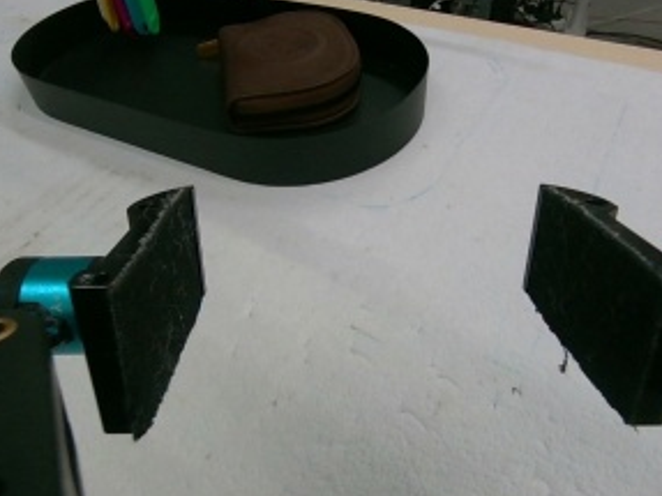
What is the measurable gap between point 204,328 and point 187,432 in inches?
1.71

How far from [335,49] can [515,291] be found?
18.2 cm

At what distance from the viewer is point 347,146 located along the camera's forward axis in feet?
0.83

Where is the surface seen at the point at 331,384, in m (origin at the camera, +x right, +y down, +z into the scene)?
(0.000, 0.050, 0.184)

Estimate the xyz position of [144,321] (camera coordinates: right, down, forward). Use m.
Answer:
(-0.030, 0.012, 0.081)

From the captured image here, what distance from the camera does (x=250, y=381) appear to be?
186 millimetres

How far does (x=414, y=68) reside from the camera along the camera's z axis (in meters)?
0.31

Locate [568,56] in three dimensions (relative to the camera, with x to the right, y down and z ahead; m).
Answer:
(0.161, -0.130, 0.341)

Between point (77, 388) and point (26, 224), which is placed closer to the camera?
point (77, 388)

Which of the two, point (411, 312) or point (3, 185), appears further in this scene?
point (3, 185)

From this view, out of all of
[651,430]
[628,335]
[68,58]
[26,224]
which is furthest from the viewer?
[68,58]

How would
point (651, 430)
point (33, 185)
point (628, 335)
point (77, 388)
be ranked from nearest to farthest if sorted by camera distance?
point (628, 335), point (651, 430), point (77, 388), point (33, 185)

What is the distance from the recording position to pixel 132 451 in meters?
0.17

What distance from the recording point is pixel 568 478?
0.16m

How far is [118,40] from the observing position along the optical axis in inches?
15.97

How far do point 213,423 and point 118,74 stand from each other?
29.1cm

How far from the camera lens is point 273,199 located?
0.845 ft

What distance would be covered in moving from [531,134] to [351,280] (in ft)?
0.47

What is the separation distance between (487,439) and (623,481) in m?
0.04

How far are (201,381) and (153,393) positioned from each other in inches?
4.30

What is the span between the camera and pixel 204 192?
0.870ft

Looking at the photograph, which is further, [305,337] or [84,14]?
[84,14]

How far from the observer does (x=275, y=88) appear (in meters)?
0.28
